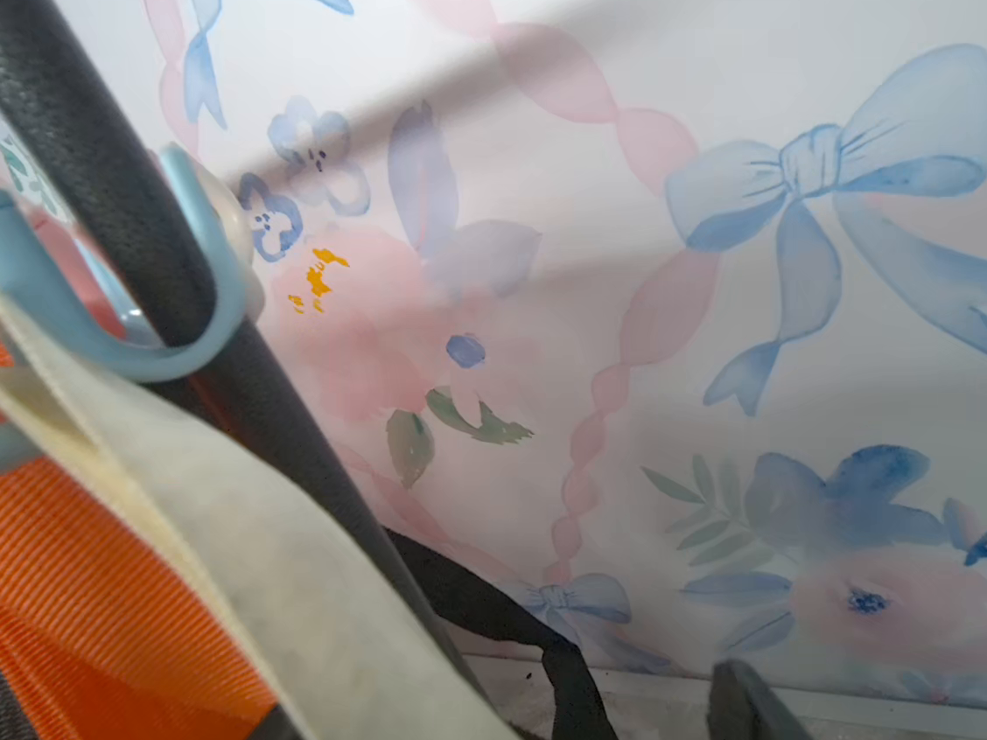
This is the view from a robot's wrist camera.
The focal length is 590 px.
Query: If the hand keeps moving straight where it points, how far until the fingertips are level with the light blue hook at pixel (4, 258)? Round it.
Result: 2 centimeters
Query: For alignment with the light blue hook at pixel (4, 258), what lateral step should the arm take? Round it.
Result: Left by 8 centimeters
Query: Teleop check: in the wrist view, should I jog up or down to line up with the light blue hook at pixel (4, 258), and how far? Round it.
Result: Up by 6 centimeters
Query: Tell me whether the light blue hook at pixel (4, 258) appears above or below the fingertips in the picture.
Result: Above
